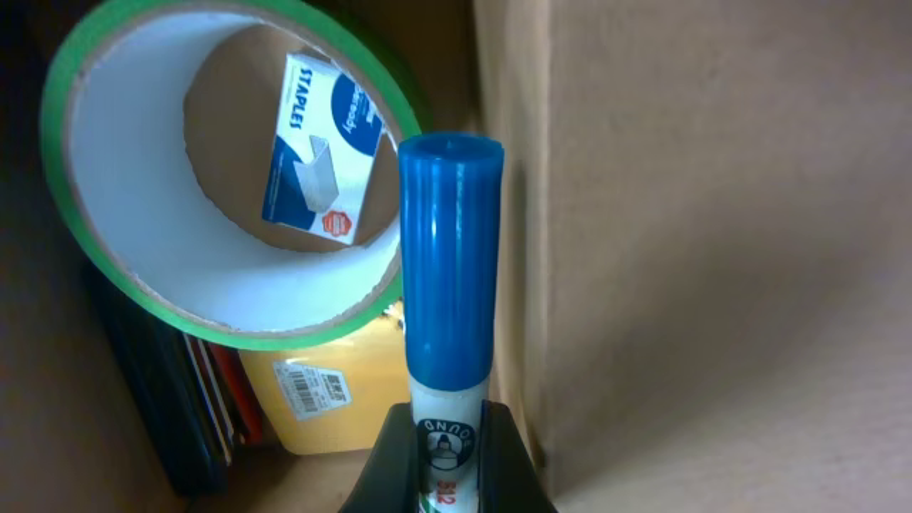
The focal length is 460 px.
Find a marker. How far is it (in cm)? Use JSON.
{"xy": [451, 163], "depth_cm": 6.2}
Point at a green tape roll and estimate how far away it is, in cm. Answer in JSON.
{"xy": [90, 34], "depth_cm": 9.3}
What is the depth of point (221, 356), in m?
0.172
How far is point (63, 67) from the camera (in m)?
0.096
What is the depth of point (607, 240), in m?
0.063
